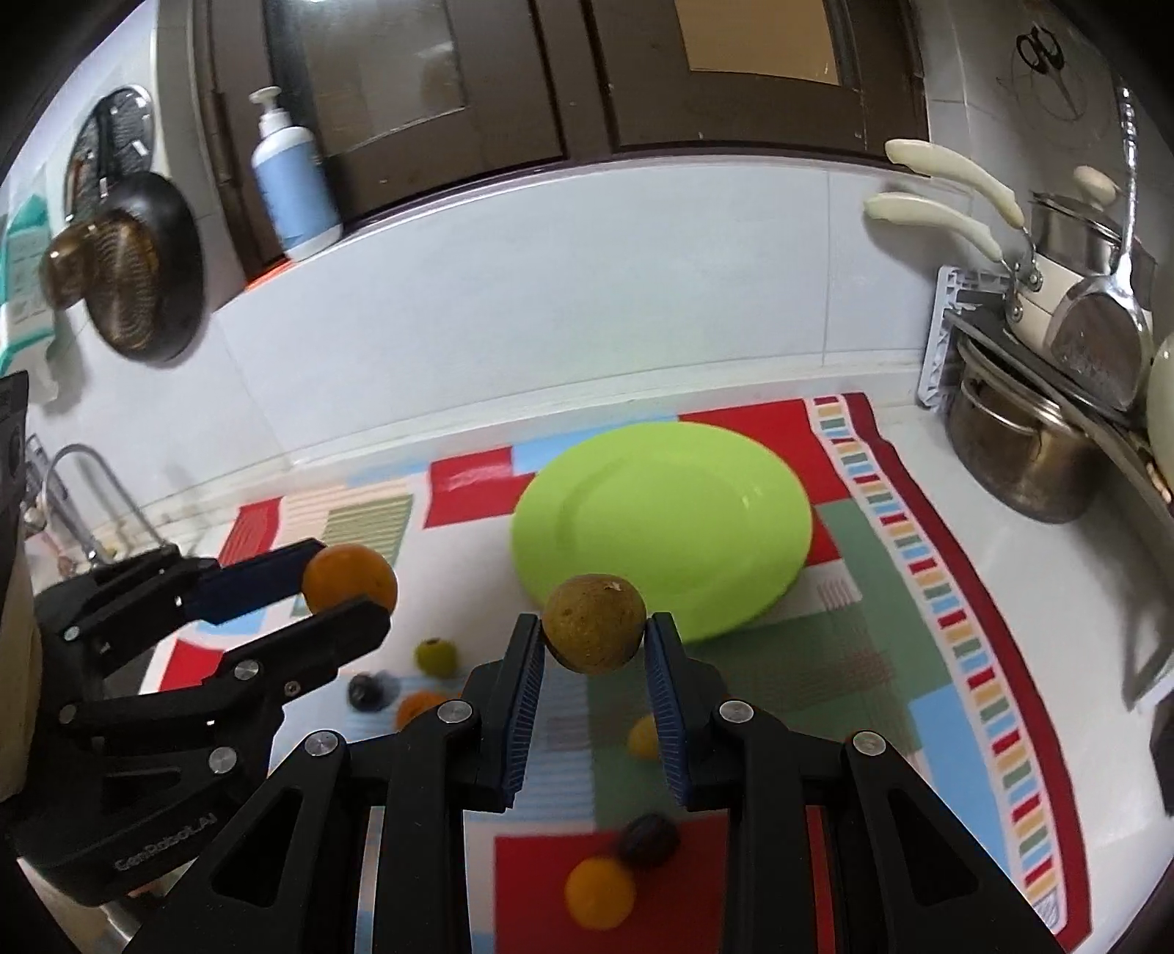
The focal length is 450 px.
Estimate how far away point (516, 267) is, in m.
0.327
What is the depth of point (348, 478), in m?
0.433
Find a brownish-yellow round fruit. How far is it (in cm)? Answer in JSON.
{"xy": [595, 621], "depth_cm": 11.0}
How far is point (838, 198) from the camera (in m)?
0.281
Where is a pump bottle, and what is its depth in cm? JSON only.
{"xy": [294, 183], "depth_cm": 24.8}
